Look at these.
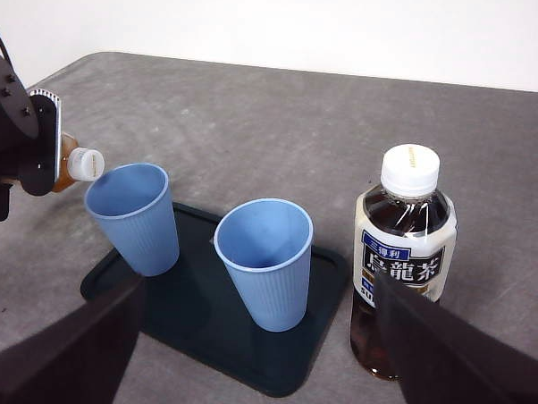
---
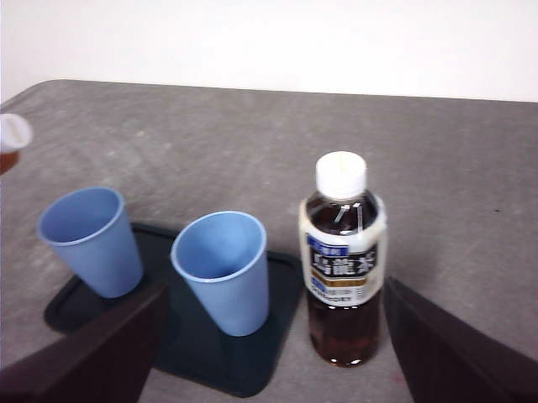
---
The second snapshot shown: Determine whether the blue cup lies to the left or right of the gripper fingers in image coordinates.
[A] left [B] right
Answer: A
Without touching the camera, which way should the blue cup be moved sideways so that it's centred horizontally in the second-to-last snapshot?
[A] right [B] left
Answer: A
